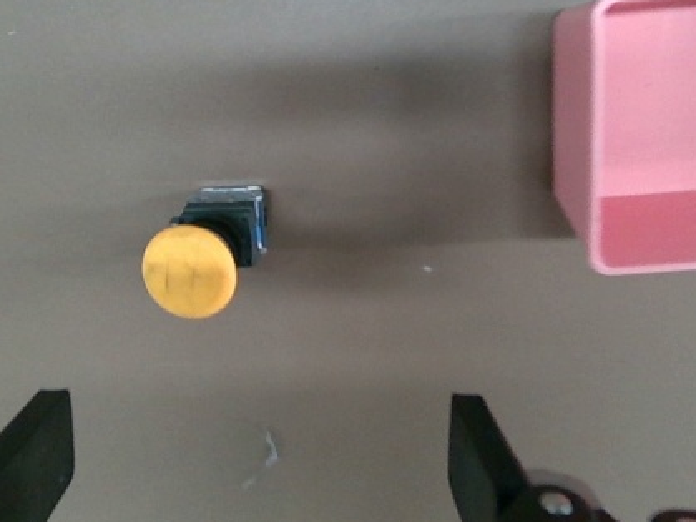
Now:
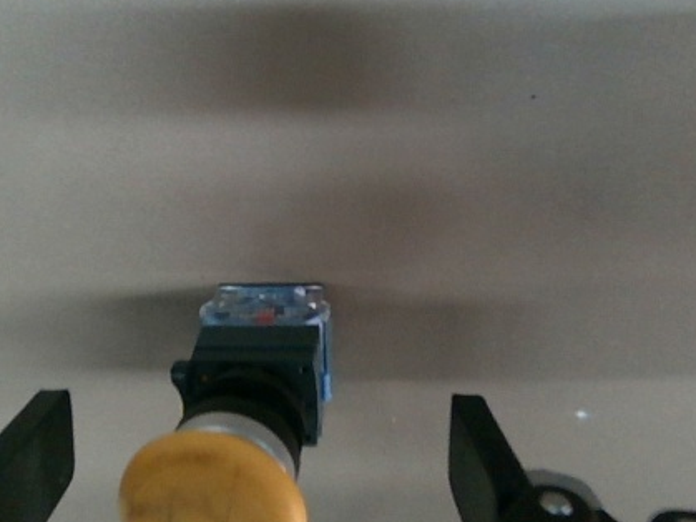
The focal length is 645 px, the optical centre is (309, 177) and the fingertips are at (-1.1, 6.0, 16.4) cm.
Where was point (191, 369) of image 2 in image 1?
[181, 219]
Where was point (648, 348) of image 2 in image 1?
[462, 222]
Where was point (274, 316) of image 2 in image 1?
[230, 198]
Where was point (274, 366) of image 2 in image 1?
[227, 215]
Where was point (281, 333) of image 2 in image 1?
[232, 203]
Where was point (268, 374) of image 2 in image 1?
[223, 218]
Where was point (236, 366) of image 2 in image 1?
[205, 214]
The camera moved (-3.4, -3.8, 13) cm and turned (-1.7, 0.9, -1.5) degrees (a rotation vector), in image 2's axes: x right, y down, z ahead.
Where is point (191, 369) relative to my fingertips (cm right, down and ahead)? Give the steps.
In image 1: (181, 219)
Lens distortion: small
With the camera's turn undone = (181, 219) rotated by (1.7, -0.9, 1.5) degrees = (170, 196)
Parallax in y = 196 − 369 = -173 px
Pixels from centre = 196 − 177 = 19 px
Depth = (focal length × move down − pixels from centre × move ahead) ÷ parallax = (645 × (-3.8) − 19 × 13) ÷ (-173) = (-2451 − 247) ÷ (-173) = -2698 ÷ (-173) = 15.6 cm
Right of the camera = (x − centre x) × depth ÷ focal length = (191 − 309) × 15.6 ÷ 645 = -2.9 cm
Down from the camera = (y − centre y) × depth ÷ focal length = (369 − 177) × 15.6 ÷ 645 = 4.6 cm
Offset = (right, down, depth) − fingertips = (-2.9, 4.6, 15.6) − (-1.1, 6.0, 16.4) = (-1.8, -1.4, -0.8) cm
Would closing now pinch that exact spot? maybe
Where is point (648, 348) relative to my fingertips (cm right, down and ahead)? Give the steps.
In image 1: (462, 222)
Lens distortion: small
With the camera's turn undone = (462, 222) rotated by (1.7, -0.9, 1.5) degrees = (450, 207)
Parallax in x = 450 − 648 = -198 px
Pixels from centre = 450 − 309 = 141 px
Depth = (focal length × move right − pixels from centre × move ahead) ÷ parallax = (645 × (-3.4) − 141 × 13) ÷ (-198) = (-2193 − 1833) ÷ (-198) = -4026 ÷ (-198) = 20.3 cm
Right of the camera = (x − centre x) × depth ÷ focal length = (648 − 309) × 20.3 ÷ 645 = 10.7 cm
Down from the camera = (y − centre y) × depth ÷ focal length = (348 − 177) × 20.3 ÷ 645 = 5.4 cm
Offset = (right, down, depth) − fingertips = (10.7, 5.4, 20.3) − (-1.1, 6.0, 16.4) = (11.8, -0.6, 3.9) cm
Would closing now pinch that exact spot? no
